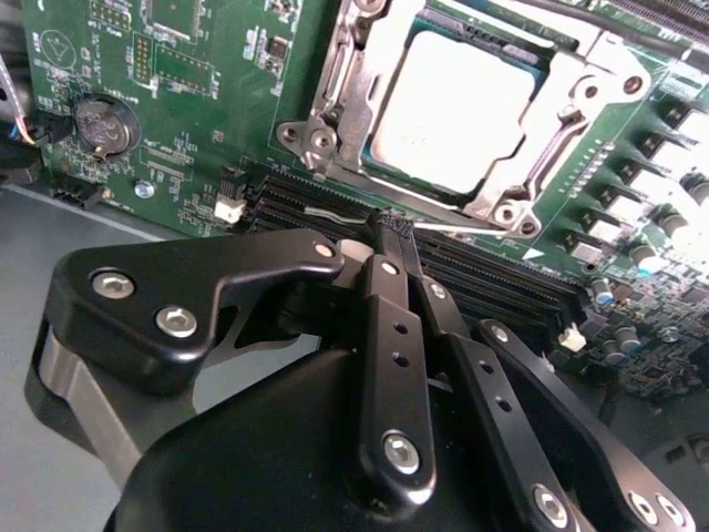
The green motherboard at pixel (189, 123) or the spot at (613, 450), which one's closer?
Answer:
The spot at (613, 450) is nearer the lens.
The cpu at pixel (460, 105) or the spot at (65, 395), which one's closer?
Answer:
The spot at (65, 395) is nearer the lens.
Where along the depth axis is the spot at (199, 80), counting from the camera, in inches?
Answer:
The depth is 5.9 in.
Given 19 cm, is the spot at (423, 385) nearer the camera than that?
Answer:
yep
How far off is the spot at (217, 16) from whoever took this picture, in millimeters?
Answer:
The camera is 136 mm from the spot at (217, 16).
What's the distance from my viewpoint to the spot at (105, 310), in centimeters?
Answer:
About 6.7 cm.
